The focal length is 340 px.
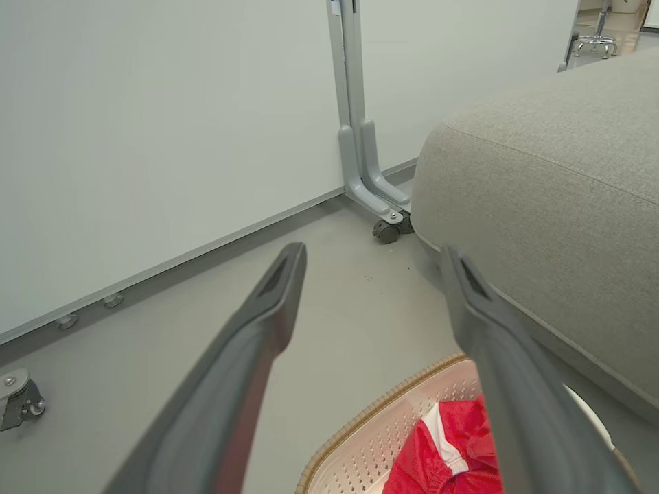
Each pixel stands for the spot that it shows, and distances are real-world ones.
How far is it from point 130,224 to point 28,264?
165 millimetres

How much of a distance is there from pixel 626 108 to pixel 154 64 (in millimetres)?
711

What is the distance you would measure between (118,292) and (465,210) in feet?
2.438

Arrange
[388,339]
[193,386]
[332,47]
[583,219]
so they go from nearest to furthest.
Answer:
[193,386], [583,219], [388,339], [332,47]

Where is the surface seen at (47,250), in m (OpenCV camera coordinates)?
(-0.475, 0.005, 0.605)

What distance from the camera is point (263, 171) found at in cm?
74.8

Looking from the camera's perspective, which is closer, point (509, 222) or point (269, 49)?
point (509, 222)

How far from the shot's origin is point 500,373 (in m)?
0.067

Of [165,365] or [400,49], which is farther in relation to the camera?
[400,49]

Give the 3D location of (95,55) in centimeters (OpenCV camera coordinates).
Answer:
(-34.5, -28.3, 51.0)

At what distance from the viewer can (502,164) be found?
43.3 centimetres

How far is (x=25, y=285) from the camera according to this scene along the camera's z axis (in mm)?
613

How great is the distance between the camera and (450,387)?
42.7cm

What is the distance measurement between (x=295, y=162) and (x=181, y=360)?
46.1 centimetres

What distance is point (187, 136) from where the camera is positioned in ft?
2.081

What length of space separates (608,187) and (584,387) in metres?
0.332

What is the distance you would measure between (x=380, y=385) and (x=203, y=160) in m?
0.523

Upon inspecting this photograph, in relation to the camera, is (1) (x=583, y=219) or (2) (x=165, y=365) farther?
(2) (x=165, y=365)

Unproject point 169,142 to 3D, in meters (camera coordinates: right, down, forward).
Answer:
(-0.283, -0.188, 0.625)

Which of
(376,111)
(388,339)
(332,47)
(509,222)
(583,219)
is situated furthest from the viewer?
(376,111)

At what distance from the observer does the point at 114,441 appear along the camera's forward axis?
541 mm

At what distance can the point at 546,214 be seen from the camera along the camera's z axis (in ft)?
1.278

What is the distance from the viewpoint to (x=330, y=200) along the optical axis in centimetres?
97.6
